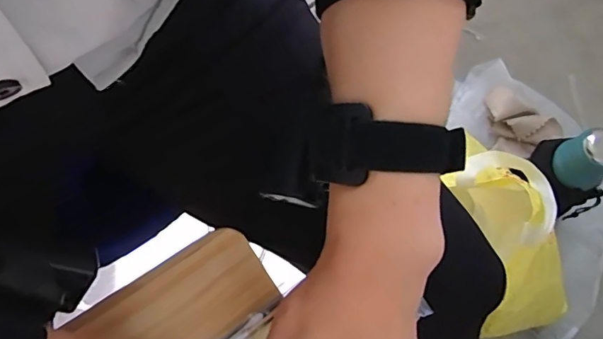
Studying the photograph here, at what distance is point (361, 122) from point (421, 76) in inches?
1.36

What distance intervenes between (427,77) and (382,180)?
0.05 m

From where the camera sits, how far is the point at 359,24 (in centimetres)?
20.4

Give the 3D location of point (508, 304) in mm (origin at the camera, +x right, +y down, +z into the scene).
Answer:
(261, 170, 590)

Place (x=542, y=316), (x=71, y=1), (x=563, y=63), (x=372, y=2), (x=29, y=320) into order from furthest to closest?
1. (x=563, y=63)
2. (x=542, y=316)
3. (x=29, y=320)
4. (x=372, y=2)
5. (x=71, y=1)

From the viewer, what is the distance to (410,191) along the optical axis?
0.20m

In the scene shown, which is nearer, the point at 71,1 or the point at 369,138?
the point at 71,1

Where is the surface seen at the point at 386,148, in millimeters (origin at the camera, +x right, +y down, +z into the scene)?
(37, -9, 203)

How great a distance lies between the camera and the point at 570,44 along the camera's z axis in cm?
103.1

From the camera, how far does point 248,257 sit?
30.0 cm

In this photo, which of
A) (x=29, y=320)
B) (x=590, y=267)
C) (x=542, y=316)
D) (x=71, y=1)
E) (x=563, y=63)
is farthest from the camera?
(x=563, y=63)

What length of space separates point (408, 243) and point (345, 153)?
48mm

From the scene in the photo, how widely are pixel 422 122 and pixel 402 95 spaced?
0.01 meters

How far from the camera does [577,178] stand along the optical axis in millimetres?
672

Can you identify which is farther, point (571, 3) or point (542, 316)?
point (571, 3)

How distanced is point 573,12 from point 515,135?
411mm

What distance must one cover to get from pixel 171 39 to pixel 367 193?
0.20m

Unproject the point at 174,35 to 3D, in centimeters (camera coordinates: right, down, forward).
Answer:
(-8.4, -9.1, 33.0)

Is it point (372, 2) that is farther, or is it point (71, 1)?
point (372, 2)

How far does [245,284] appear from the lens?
294mm

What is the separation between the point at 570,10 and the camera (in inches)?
41.10

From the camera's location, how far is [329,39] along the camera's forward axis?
219 mm

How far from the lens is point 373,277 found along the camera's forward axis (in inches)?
8.07
